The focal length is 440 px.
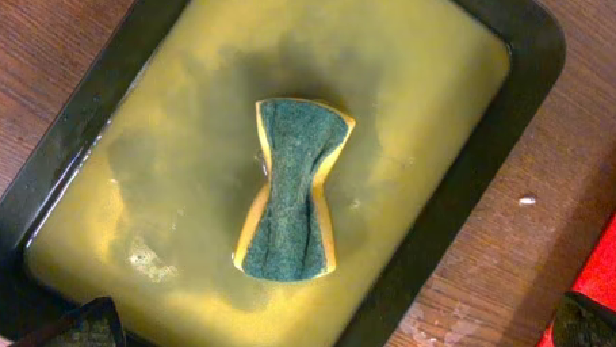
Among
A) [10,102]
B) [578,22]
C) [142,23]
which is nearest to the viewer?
[142,23]

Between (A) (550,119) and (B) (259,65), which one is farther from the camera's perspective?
(A) (550,119)

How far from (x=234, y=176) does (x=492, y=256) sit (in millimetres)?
163

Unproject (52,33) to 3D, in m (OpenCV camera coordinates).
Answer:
(-0.131, -0.072, 0.234)

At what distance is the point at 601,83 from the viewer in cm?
26.2

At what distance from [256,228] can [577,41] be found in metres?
0.23

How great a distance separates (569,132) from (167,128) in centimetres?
24.0

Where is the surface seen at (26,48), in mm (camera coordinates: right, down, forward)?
(-144, -64, 233)

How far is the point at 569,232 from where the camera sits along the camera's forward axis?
269 millimetres

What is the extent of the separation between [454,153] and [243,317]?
15.4 centimetres

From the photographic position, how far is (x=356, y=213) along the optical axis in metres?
0.25

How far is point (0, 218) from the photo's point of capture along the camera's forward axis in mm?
206

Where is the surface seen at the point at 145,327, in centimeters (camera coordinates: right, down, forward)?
(-8.8, 8.4, 24.8)

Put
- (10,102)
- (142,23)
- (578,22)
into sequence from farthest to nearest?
(578,22) → (10,102) → (142,23)

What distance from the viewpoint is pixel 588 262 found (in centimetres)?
26.5

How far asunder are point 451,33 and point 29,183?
230 mm

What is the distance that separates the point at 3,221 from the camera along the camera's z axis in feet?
0.68

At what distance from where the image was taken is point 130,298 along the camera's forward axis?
0.25 m

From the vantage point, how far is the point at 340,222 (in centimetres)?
25.2

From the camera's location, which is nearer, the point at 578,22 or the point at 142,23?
the point at 142,23

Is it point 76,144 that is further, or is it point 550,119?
point 550,119

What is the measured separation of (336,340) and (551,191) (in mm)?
162

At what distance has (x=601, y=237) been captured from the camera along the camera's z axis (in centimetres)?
26.6
